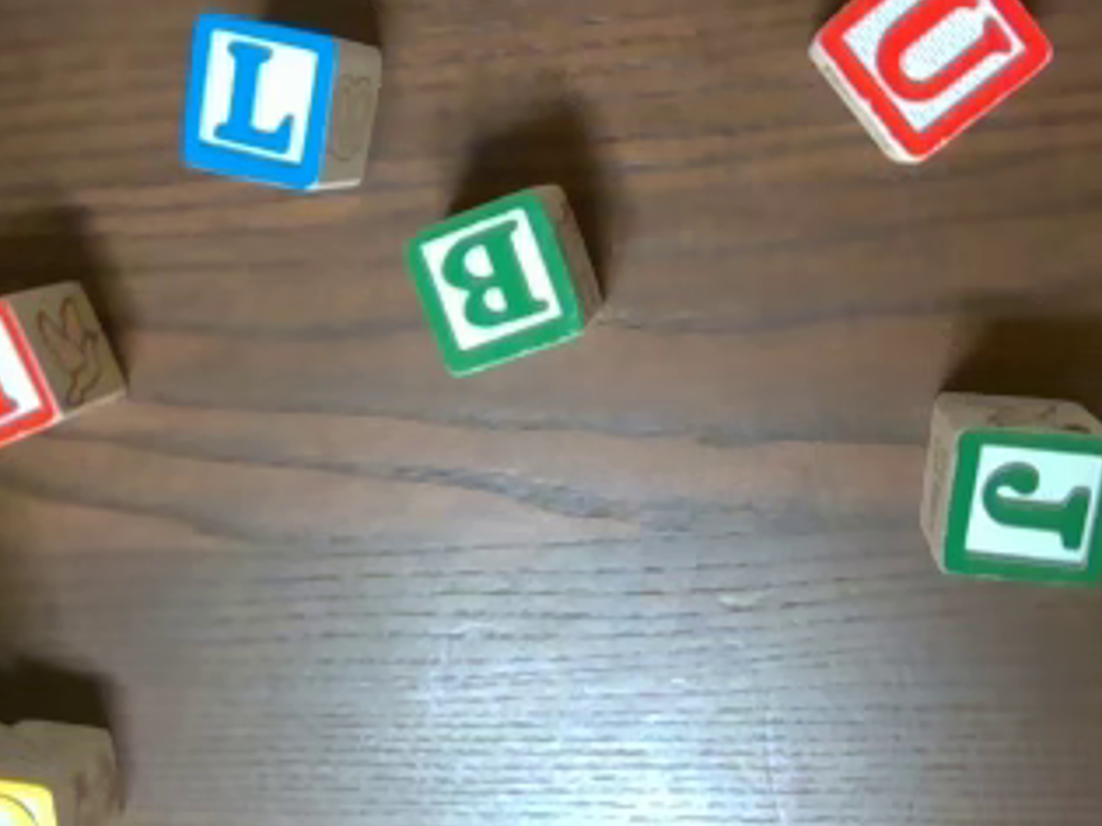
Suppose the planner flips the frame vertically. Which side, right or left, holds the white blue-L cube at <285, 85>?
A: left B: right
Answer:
A
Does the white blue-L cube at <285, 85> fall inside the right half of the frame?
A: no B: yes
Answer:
A
